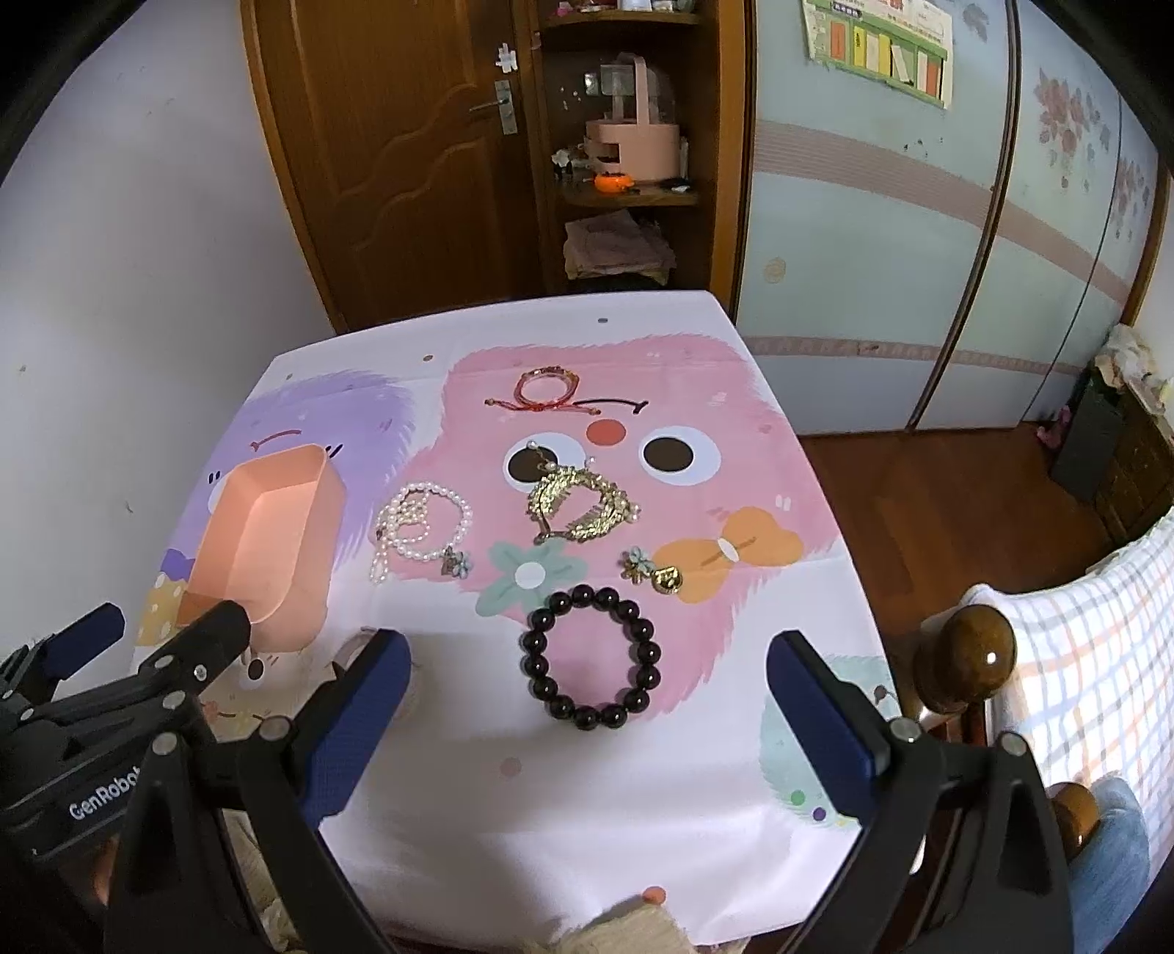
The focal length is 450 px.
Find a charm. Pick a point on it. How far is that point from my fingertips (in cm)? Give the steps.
Where the fingertips would meet: at (592, 629), depth: about 12.9 cm
Charm: at (548, 494), depth: about 34.5 cm
Forward = object depth - fingertip depth = 34.5 - 12.9 = 21.6 cm
Right of the fingertips: about -3.2 cm
Down from the fingertips: about -4.5 cm
Total distance = sqrt(forward^2 + right^2 + down^2) = sqrt(21.6^2 + (-3.2)^2 + (-4.5)^2) = 22.3 cm
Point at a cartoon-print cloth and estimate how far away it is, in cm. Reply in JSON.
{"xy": [491, 823], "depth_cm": 20.2}
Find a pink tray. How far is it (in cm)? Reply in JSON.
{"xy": [266, 548], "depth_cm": 32.8}
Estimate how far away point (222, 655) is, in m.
0.101
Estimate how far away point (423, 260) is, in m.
1.321
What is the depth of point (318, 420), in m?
0.435
